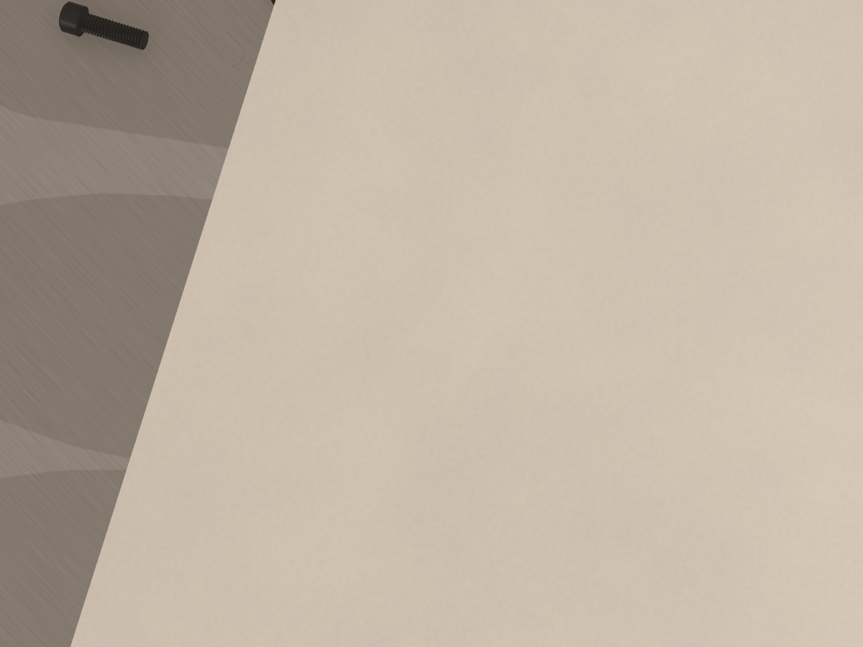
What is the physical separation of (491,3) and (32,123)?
215 mm

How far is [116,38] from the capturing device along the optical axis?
36.5cm

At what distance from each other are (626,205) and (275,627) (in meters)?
0.088

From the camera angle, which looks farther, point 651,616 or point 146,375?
point 146,375

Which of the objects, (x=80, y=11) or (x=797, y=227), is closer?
(x=797, y=227)

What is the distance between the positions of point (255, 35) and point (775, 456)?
23.4cm

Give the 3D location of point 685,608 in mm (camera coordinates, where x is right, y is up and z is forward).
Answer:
(40, -45, 193)

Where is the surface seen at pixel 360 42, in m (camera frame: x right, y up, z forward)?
(-0.012, 0.046, 0.198)

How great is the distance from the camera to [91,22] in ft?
1.193

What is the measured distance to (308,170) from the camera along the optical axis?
0.197m

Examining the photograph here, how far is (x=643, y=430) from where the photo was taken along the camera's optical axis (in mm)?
194

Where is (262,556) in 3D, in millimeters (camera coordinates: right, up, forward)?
(-27, -37, 193)

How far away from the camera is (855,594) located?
0.633 feet

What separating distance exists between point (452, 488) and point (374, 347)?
0.085ft

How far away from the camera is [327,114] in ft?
0.648

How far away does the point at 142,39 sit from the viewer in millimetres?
363

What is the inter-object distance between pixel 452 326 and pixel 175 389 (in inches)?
1.80

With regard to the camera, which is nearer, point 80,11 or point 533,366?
point 533,366

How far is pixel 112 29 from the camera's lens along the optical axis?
0.363 metres

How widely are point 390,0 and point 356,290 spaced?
0.048 metres

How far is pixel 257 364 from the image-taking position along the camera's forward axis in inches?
7.68
